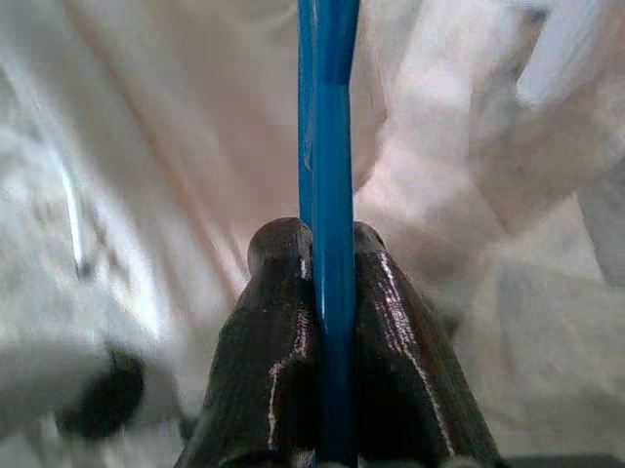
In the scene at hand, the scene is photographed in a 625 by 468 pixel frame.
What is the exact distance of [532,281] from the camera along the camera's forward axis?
0.67 meters

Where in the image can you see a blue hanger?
(331,146)

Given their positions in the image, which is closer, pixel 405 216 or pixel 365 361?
pixel 365 361

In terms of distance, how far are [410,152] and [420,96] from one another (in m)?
0.14

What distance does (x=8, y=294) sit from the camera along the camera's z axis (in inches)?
36.16

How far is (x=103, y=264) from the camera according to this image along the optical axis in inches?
34.38

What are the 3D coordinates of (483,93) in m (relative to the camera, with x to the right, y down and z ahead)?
(0.346, -0.288, 0.810)

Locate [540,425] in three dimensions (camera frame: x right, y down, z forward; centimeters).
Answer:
(34.6, 29.8, 61.1)

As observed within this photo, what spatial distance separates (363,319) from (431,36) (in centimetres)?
98.1

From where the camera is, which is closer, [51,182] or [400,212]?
[400,212]

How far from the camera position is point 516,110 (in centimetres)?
78.1

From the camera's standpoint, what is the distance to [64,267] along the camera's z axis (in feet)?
2.97

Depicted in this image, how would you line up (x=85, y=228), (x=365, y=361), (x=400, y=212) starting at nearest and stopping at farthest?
(x=365, y=361), (x=400, y=212), (x=85, y=228)

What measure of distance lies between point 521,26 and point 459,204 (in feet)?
1.43

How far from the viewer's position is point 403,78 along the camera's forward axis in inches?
34.11

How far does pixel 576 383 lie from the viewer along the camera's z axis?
615 millimetres

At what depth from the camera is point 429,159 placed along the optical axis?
789mm

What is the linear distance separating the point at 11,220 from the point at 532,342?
119.8 centimetres
